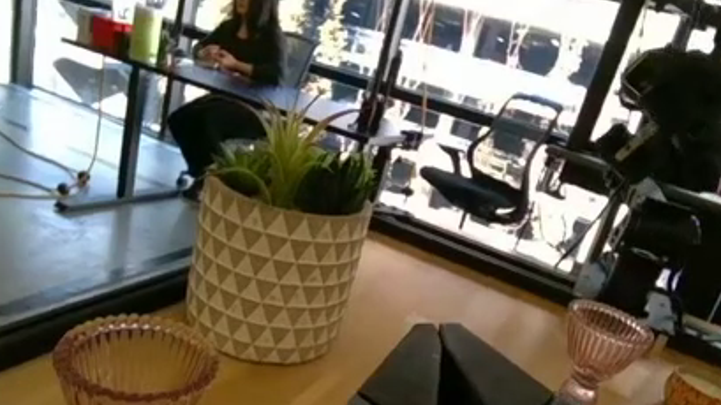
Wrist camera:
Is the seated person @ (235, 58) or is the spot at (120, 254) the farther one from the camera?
The seated person @ (235, 58).

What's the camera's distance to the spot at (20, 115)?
408 centimeters.

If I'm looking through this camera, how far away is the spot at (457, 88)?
359 centimeters.

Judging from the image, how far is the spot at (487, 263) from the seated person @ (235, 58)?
280 centimeters.

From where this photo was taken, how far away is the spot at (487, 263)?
78 centimeters.

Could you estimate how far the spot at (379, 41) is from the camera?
376 centimeters.

